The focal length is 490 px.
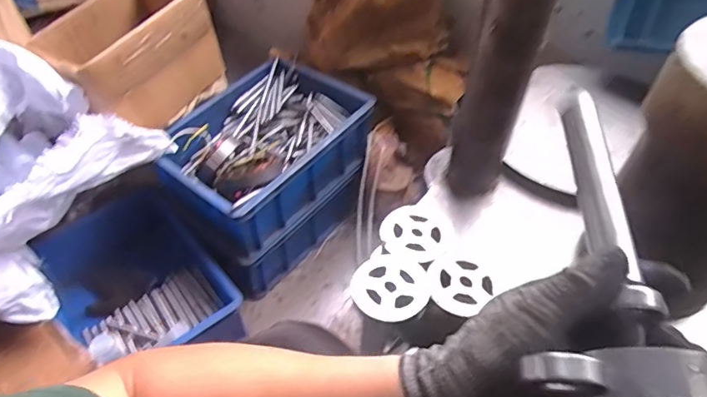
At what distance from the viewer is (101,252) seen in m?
1.01

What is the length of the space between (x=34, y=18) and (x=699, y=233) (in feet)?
5.38

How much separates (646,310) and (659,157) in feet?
0.67

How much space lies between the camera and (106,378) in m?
0.35

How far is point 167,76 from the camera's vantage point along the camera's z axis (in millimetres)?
973

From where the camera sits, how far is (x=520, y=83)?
540 millimetres

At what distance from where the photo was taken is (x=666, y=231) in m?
0.45

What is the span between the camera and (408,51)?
1149 millimetres

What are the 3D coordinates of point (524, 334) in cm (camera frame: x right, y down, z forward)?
(9.1, 7.4, 27.6)

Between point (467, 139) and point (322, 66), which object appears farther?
point (322, 66)

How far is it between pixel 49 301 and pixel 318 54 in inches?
31.08

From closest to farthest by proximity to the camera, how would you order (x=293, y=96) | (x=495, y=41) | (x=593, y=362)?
(x=593, y=362) → (x=495, y=41) → (x=293, y=96)

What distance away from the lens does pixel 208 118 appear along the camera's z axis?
1072 millimetres

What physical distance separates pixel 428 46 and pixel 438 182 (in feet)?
1.95

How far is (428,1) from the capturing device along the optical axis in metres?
1.14

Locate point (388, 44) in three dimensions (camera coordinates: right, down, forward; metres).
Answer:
(0.077, -0.365, 1.193)

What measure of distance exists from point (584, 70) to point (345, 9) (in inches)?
20.54

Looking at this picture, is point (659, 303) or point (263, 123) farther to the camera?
point (263, 123)

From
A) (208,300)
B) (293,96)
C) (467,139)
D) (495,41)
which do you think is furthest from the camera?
(293,96)

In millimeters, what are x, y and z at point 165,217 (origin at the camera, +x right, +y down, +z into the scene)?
(-428, 44, 1076)

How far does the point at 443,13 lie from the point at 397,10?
0.369 feet

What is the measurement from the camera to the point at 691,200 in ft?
1.41

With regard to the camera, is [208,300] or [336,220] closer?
[208,300]
